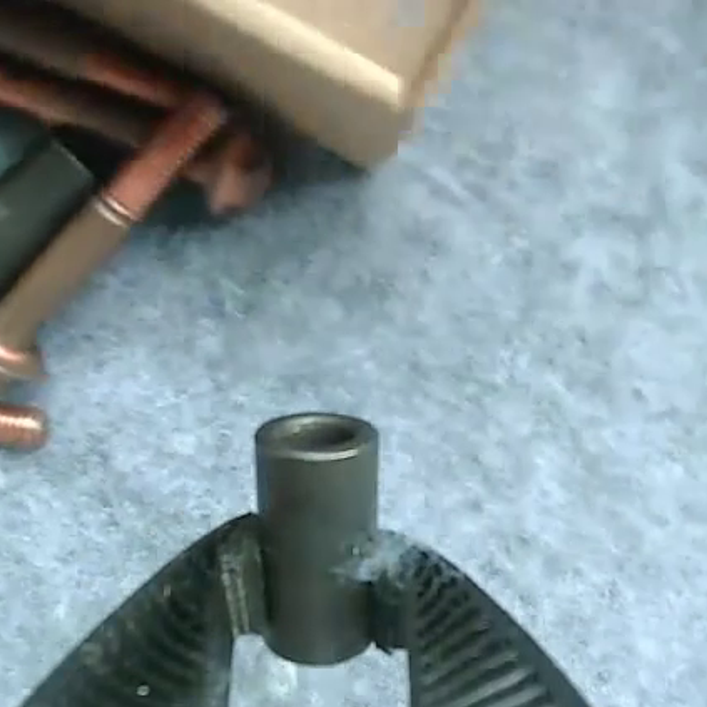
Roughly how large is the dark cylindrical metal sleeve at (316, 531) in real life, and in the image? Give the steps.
Physical size ≈ 3.8 cm
Endpoints: (316, 413), (316, 664)
Size in the image = 664 - 413 = 251 px
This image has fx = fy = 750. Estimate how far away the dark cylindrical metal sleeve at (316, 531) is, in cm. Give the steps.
Distance from the camera = focal length · physical size / size in the image = 750 · 3.8 / 251 = 11.4 cm
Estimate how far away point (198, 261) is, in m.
0.162
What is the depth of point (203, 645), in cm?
9.5
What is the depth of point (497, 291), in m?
0.166
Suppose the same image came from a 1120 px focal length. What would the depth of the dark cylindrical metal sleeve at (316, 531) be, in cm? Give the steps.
Distance from the camera = focal length · physical size / size in the image = 1120 · 3.8 / 251 = 17.0 cm
